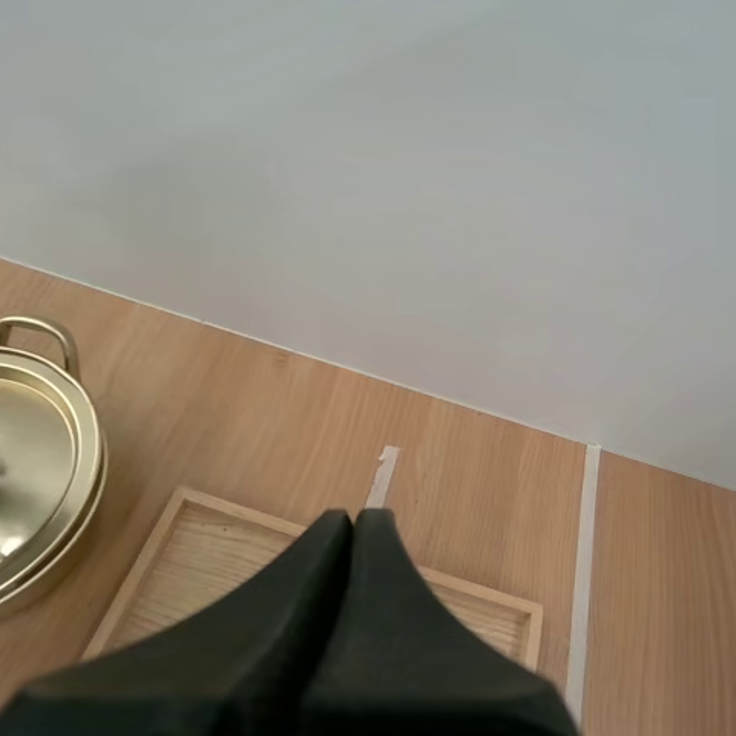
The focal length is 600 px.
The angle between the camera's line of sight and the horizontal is 55°.
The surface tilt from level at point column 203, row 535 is 1°.
